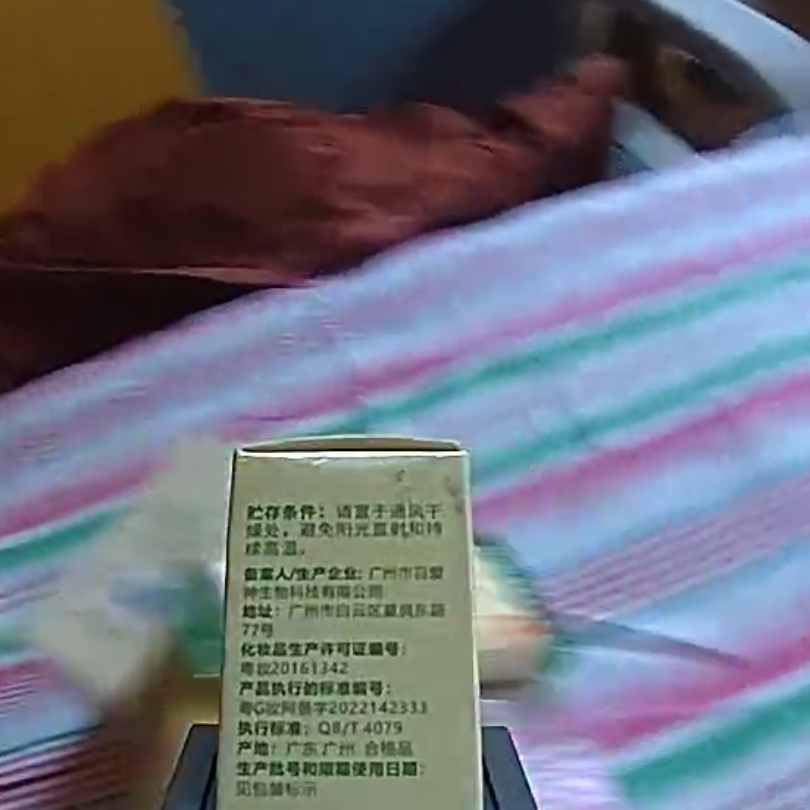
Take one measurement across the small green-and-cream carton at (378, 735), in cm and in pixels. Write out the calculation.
Physical size ≈ 3.0 cm
Edge pixels: (218, 735), (479, 735)
Apparent size = 479 - 218 = 261 px
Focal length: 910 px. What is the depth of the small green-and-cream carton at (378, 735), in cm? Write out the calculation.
Depth = focal length × physical size / apparent size = 910 × 3.0 / 261 = 10.5 cm
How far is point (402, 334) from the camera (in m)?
0.399
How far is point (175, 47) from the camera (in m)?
0.804
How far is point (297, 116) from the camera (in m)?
0.555
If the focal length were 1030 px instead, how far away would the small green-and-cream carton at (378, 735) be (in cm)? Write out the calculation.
Depth = focal length × physical size / apparent size = 1030 × 3.0 / 261 = 11.8 cm
